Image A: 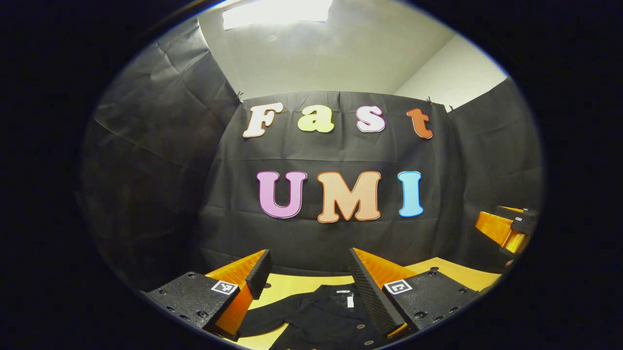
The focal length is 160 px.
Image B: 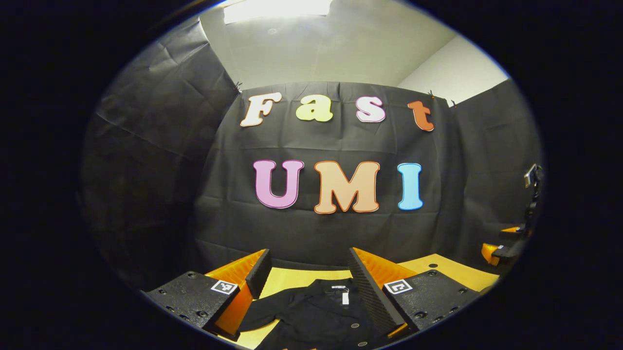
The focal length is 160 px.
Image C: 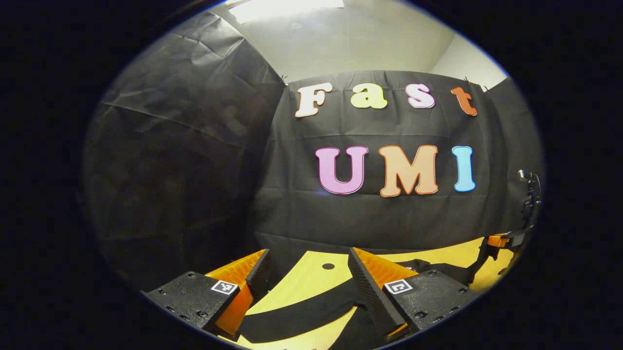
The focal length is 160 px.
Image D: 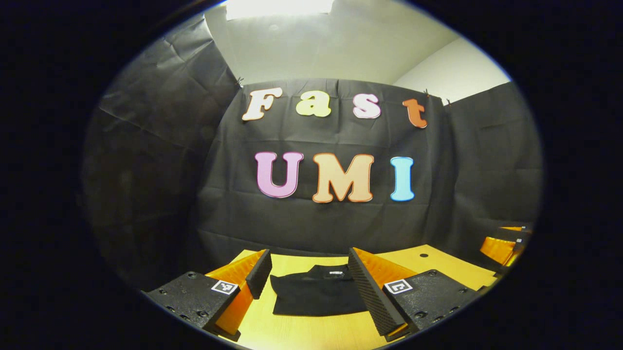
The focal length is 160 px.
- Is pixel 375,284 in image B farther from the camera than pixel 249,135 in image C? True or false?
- False.
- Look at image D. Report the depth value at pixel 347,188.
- 810 millimetres.
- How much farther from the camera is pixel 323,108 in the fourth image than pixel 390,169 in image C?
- 164 millimetres.
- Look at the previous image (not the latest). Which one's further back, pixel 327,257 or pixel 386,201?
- Pixel 386,201.
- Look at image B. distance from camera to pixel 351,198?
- 737 millimetres.
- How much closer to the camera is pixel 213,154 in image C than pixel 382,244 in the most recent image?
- 231 millimetres.
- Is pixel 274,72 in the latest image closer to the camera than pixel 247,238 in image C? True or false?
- False.
